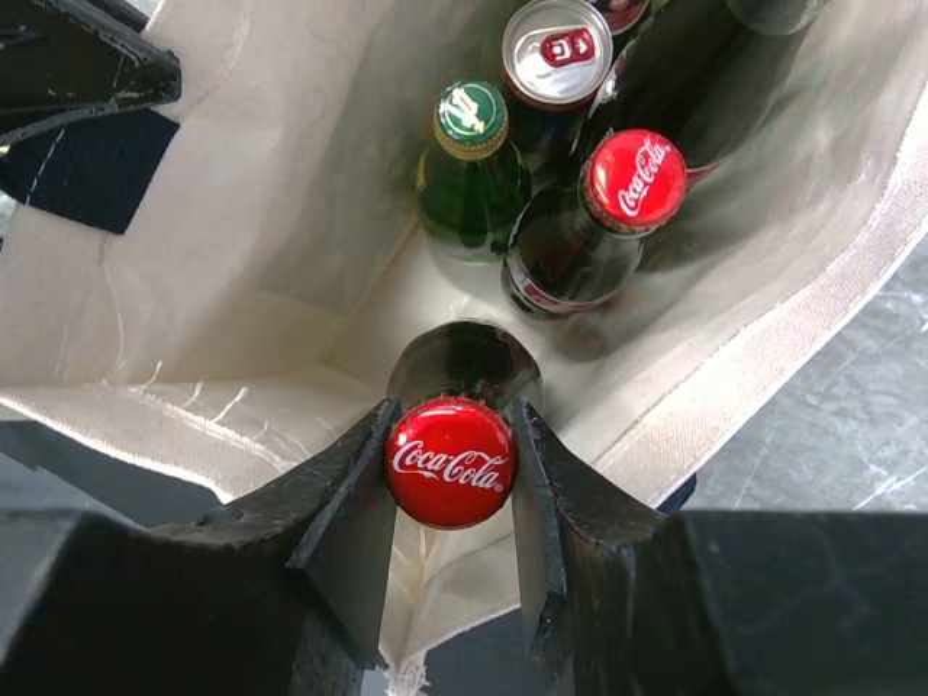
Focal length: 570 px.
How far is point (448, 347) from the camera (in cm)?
19.2
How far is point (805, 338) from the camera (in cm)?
14.5
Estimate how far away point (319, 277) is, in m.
0.304
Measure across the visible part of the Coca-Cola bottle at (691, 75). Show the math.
Real size ≈ 5.8 cm
Edge pixels: (628, 43), (766, 114)
Size in the image = sqrt((766 - 628)^2 + (114 - 43)^2) = 155 px
